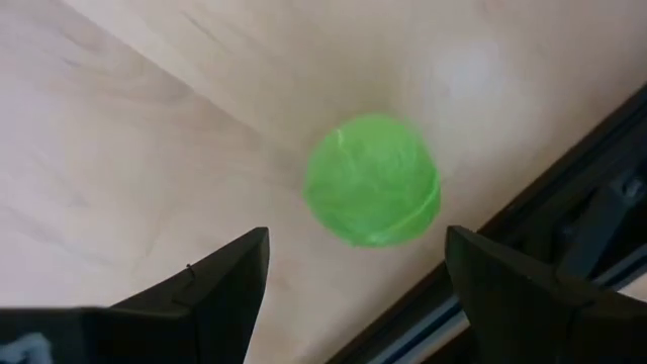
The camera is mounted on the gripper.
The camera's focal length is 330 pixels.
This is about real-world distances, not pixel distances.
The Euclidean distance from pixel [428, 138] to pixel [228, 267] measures 10.7 cm.
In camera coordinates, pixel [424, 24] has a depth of 12.5 cm.
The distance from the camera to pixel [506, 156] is 15.6 cm.
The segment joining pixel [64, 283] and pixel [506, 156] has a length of 23.0 cm.
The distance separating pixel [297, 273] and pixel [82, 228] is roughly 10.6 cm.
